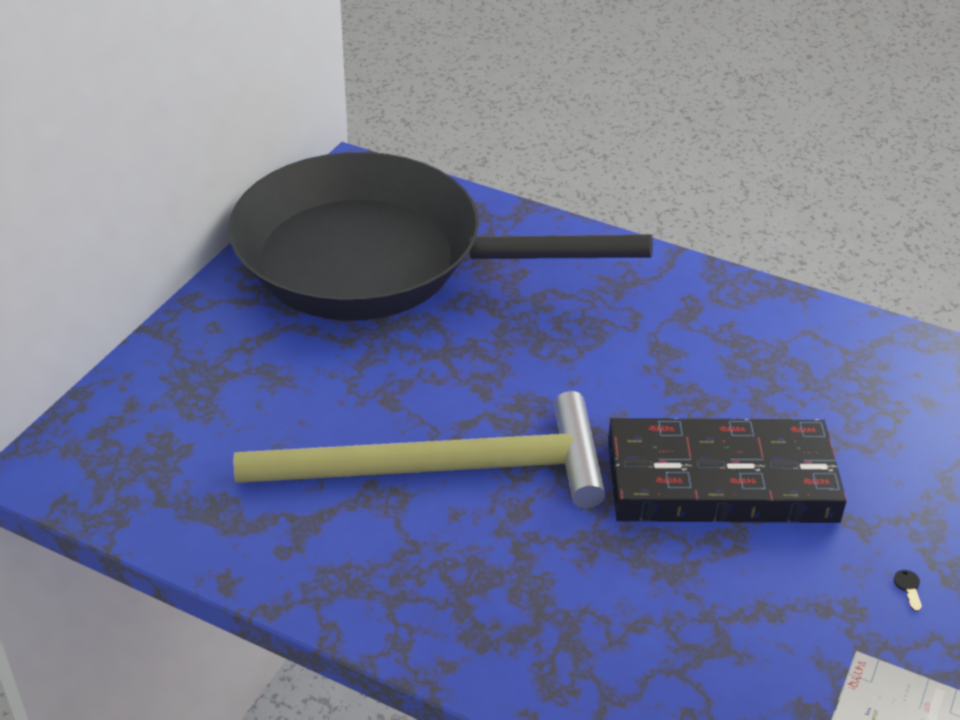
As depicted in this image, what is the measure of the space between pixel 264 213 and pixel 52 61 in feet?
1.144

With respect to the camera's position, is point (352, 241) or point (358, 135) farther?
point (358, 135)

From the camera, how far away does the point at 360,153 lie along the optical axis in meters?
1.426

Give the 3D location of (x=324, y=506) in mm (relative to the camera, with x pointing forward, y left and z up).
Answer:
(1123, 125, -118)

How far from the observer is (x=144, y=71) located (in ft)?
3.845

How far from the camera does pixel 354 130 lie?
110.92 inches

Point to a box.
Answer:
(724, 470)

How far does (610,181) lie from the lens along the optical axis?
269.7 cm

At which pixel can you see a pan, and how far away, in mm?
(378, 235), 1390 mm

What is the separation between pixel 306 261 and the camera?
1.356 metres

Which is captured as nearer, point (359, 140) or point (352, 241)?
point (352, 241)

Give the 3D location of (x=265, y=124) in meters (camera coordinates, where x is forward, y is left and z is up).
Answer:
(1.372, 0.211, 0.232)

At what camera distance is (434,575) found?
3.515ft

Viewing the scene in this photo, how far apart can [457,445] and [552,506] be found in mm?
92

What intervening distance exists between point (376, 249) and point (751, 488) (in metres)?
0.465

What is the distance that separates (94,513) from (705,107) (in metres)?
2.060

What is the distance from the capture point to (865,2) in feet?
10.722

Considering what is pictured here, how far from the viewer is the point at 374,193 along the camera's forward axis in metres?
1.433

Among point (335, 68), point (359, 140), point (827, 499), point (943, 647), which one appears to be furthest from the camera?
point (359, 140)
